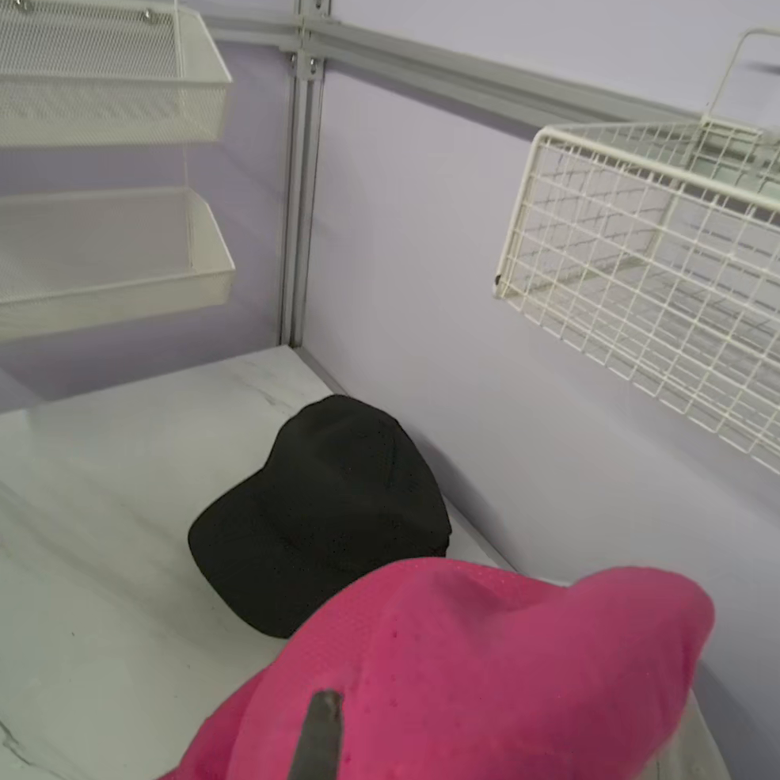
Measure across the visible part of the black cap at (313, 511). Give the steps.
Real span ≈ 22.0 cm
Edges: (202, 571), (420, 456)
Span in the image = sqrt((420 - 202)^2 + (571 - 456)^2) = 246 px
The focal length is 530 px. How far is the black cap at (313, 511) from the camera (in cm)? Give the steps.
Depth = focal length * real span / span in the image = 530 * 22.0 / 246 = 47.4 cm
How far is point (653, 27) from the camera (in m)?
0.343
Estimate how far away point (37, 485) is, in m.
0.569
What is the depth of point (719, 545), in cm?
39.5
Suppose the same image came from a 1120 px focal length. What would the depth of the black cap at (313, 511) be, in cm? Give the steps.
Depth = focal length * real span / span in the image = 1120 * 22.0 / 246 = 100.2 cm
